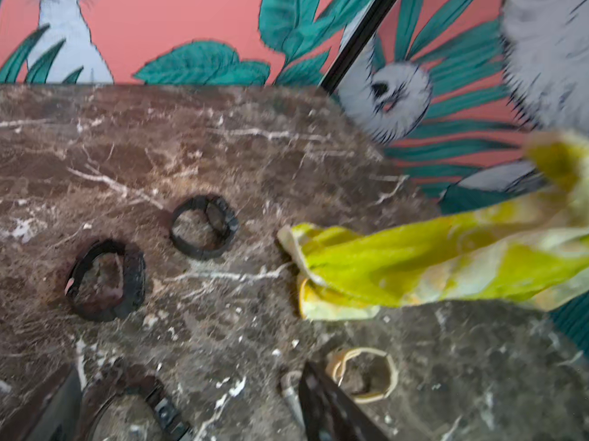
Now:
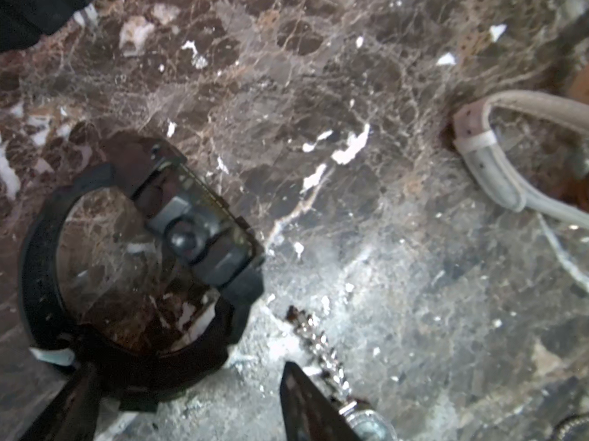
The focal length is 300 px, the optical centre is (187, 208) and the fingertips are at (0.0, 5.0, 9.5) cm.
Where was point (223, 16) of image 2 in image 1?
[186, 319]
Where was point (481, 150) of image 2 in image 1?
[289, 397]
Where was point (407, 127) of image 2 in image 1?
[261, 381]
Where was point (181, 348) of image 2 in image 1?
out of view
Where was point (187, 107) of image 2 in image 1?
[167, 356]
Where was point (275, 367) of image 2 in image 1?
out of view
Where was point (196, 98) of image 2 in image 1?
[171, 353]
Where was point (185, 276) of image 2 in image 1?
out of view
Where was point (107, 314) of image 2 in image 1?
out of view
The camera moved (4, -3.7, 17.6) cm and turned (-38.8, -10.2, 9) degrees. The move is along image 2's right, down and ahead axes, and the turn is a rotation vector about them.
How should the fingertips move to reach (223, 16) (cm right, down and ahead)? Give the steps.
Match in image 1: (186, 319)
Lens distortion: small, but non-square pixels can throw off triangulation
Depth ≈ 12.7 cm
Right of the camera ≈ 1.5 cm
Down from the camera ≈ -7.6 cm
Offset = (right, down, depth) − fingertips = (1.5, -7.6, 12.7) − (0.0, 5.0, 9.5) = (1.5, -12.6, 3.2) cm
Would the fingertips close on that exact spot? no
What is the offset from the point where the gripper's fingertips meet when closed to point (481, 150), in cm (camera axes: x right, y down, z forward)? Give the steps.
Match in image 1: (289, 397)
Lens distortion: small
Corrected for the turn = (289, 397) rotated by (38.8, 10.2, -9) degrees = (346, 158)
Shift in x = 346 − 481 = -135 px
Pixels from centre = 346 − 187 = 159 px
Depth = (focal length × move right − pixels from centre × move ahead) / shift = (300 × 4 − 159 × 17.6) / (-135) = (1200 − 2798.4) / (-135) = -1598.4 / (-135) = 11.8 cm
Right of the camera ≈ 11.6 cm
Down from the camera ≈ -2.1 cm
Offset = (right, down, depth) − fingertips = (11.6, -2.1, 11.8) − (0.0, 5.0, 9.5) = (11.6, -7.1, 2.3) cm
Would the fingertips close on that exact spot? no
